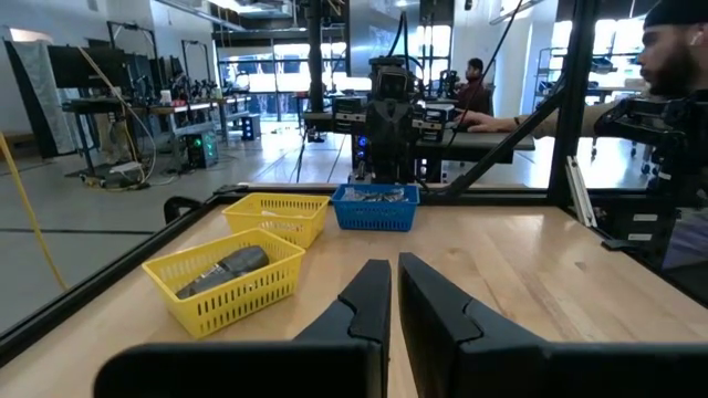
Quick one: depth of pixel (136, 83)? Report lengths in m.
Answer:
3.66 m
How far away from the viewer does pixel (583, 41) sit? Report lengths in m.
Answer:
0.64 m
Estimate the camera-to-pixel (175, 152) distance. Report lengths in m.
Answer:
3.77 m
